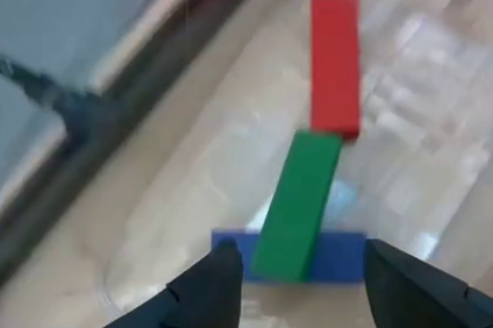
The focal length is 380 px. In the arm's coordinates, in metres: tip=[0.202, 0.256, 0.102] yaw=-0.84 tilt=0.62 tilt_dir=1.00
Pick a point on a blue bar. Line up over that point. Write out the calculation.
Blue bar: pixel (340, 257)
Spot straight below the gripper: (317, 269)
Gap right in the picture: about 0.011 m
Gap up in the picture: about 0.005 m
Picture right, in the arm's axes = (cos(yaw), sin(yaw)) = (cos(-0.84), sin(-0.84)) = (0.667, -0.745)
Picture up, in the arm's axes = (-sin(yaw), cos(yaw)) = (0.745, 0.667)
Move = gap right * picture right + gap up * picture up = 0.011 * (0.667, -0.745) + 0.005 * (0.745, 0.667) = (0.011, -0.005) m
New position = tip + move = (0.202, 0.256) + (0.011, -0.005) = (0.213, 0.251) m
Length of the move = sqrt(0.011^2 + (-0.005)^2) = 0.012 m
Lined up to begin with (within 0.02 m)? 0.012 < 0.02, so yes
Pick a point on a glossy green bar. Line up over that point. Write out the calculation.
Glossy green bar: pixel (297, 204)
Spot straight below the gripper: (317, 269)
Gap right in the picture: about -0.007 m
Gap up in the picture: about 0.028 m
Picture right, in the arm's axes = (cos(yaw), sin(yaw)) = (cos(-0.84), sin(-0.84)) = (0.667, -0.745)
Picture up, in the arm's axes = (-sin(yaw), cos(yaw)) = (0.745, 0.667)
Move = gap right * picture right + gap up * picture up = -0.007 * (0.667, -0.745) + 0.028 * (0.745, 0.667) = (0.016, 0.024) m
New position = tip + move = (0.202, 0.256) + (0.016, 0.024) = (0.218, 0.280) m
Length of the move = sqrt(0.016^2 + 0.024^2) = 0.029 m
Lined up to begin with (within 0.02 m)? 0.029 >= 0.02, so no
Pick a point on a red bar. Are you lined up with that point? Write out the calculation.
Red bar: pixel (335, 61)
Spot straight below the gripper: (317, 269)
Gap right in the picture: about 0.013 m
Gap up in the picture: about 0.103 m
Picture right, in the arm's axes = (cos(yaw), sin(yaw)) = (cos(-0.84), sin(-0.84)) = (0.667, -0.745)
Picture up, in the arm's axes = (-sin(yaw), cos(yaw)) = (0.745, 0.667)
Move = gap right * picture right + gap up * picture up = 0.013 * (0.667, -0.745) + 0.103 * (0.745, 0.667) = (0.085, 0.059) m
New position = tip + move = (0.202, 0.256) + (0.085, 0.059) = (0.287, 0.315) m
Length of the move = sqrt(0.085^2 + 0.059^2) = 0.103 m
Lined up (within 0.02 m)? 0.103 >= 0.02, so no
